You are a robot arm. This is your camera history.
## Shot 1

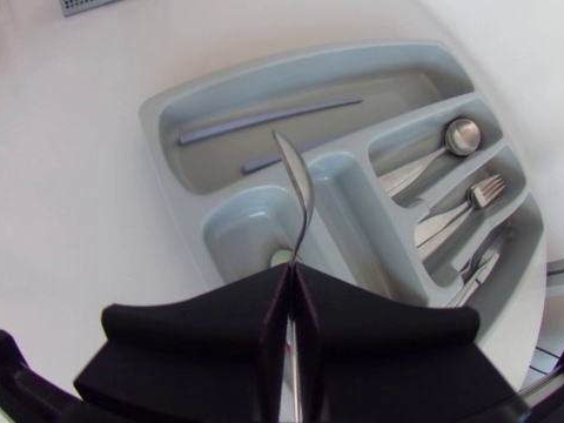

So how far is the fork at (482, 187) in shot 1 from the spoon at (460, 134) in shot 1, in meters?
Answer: Best guess: 0.068 meters.
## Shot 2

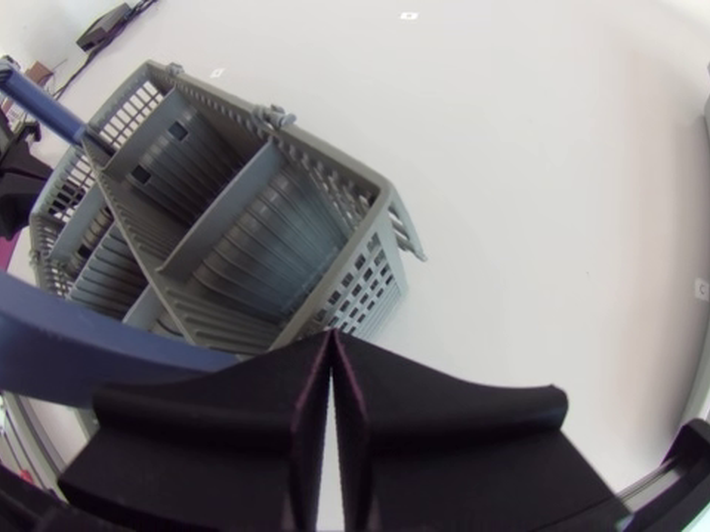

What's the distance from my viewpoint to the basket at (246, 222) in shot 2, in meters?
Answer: The depth is 0.149 meters.
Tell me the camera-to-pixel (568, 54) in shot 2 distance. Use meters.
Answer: Roughly 0.229 meters from the viewpoint.
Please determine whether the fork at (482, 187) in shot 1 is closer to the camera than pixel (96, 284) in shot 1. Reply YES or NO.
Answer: NO.
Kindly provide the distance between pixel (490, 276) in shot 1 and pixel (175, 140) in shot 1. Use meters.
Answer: The distance is about 0.333 meters.
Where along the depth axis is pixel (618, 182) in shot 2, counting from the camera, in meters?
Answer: I'd estimate 0.186 meters.
